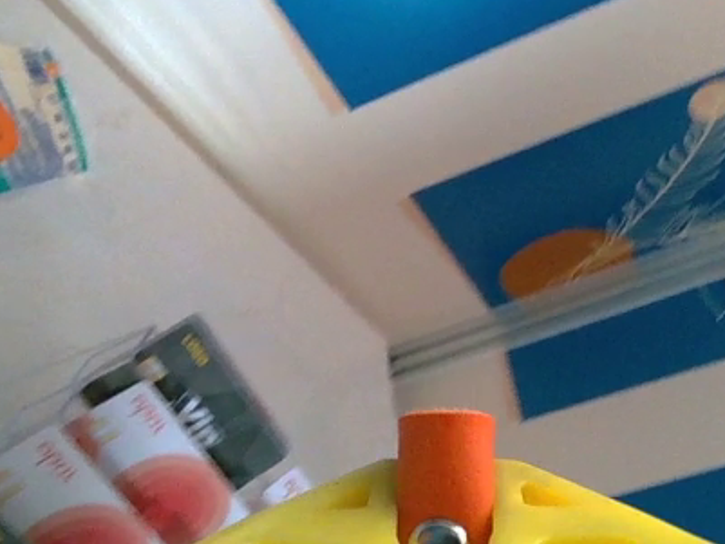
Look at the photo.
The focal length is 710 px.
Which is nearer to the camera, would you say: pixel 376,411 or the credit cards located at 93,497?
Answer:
credit cards located at 93,497
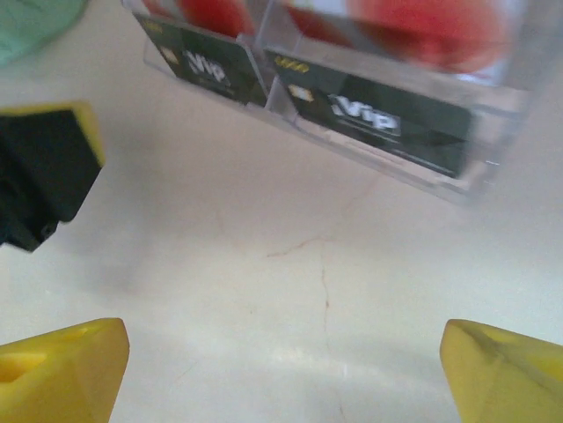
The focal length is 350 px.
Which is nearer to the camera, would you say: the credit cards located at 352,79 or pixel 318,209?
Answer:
credit cards located at 352,79
